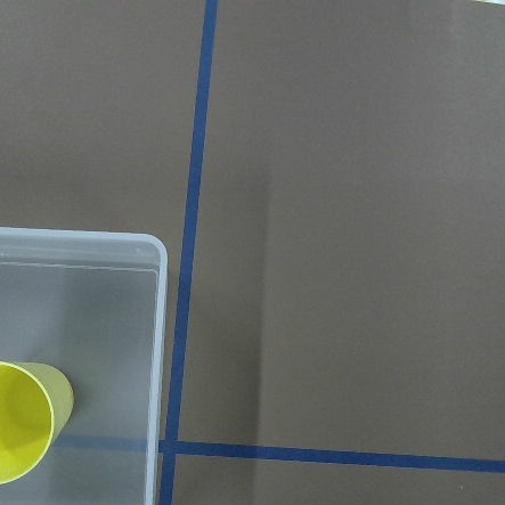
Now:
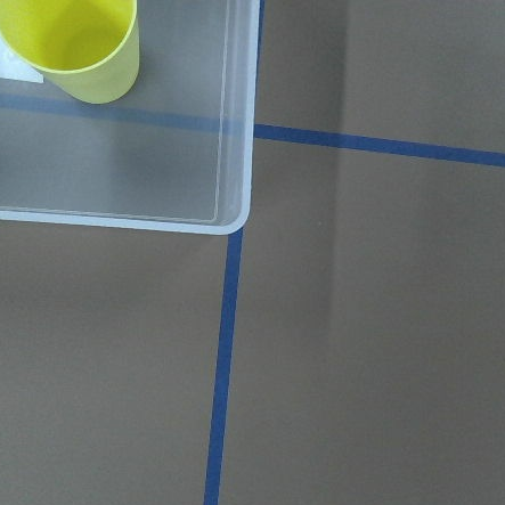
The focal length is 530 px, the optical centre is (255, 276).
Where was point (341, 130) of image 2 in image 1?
[257, 441]
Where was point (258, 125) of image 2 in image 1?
[181, 444]
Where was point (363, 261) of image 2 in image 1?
out of view
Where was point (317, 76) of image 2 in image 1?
[234, 396]
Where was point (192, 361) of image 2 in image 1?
out of view
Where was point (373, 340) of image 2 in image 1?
out of view
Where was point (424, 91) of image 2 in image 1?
[332, 403]
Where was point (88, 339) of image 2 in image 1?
out of view
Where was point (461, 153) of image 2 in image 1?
[366, 457]
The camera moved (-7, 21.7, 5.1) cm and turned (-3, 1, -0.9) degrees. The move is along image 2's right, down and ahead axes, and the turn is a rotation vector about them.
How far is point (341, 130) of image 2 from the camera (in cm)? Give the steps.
Same point in image 1: (257, 441)
Lens distortion: small
With the camera's turn undone = (257, 441) rotated by (3, -1, 0.9) degrees = (245, 411)
Parallax in y = 411 - 130 = 281 px
Pixels from centre = 411 - 276 = 135 px
Depth = (focal length * move down - pixels from centre * move ahead) / parallax = (530 * 21.7 - 135 * 5.1) / 281 = (11501 - 688.5) / 281 = 10812.5 / 281 = 38.5 cm
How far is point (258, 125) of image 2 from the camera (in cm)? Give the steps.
Same point in image 1: (181, 444)
Lens distortion: small
With the camera's turn undone = (181, 444) rotated by (3, -1, 0.9) degrees = (170, 413)
Parallax in y = 413 - 125 = 288 px
Pixels from centre = 413 - 276 = 137 px
Depth = (focal length * move down - pixels from centre * move ahead) / parallax = (530 * 21.7 - 137 * 5.1) / 288 = (11501 - 698.7) / 288 = 10802.3 / 288 = 37.5 cm
